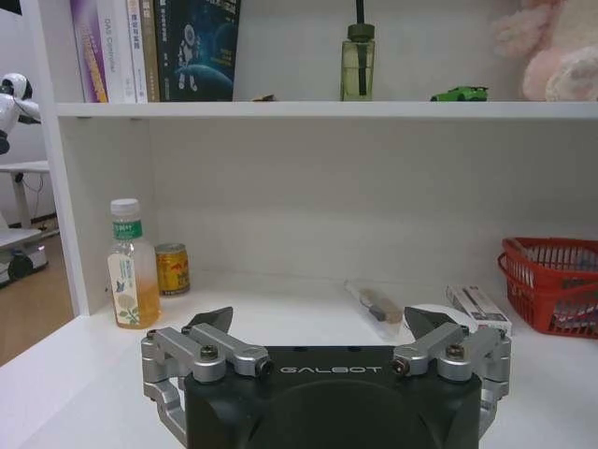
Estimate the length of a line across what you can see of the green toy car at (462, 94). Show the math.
True span ≈ 6.9 cm
Edges: (436, 94), (487, 94)
Span in pixels = 487 - 436 = 51 px
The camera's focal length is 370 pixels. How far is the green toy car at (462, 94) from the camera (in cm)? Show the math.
Distance = focal length × true span / span in pixels = 370 × 6.9 / 51 = 50.1 cm
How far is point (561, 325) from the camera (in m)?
0.571
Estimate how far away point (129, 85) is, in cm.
56.3
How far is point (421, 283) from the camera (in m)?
0.763
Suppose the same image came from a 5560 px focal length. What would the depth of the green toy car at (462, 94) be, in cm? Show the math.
Distance = focal length × true span / span in pixels = 5560 × 6.9 / 51 = 752.2 cm
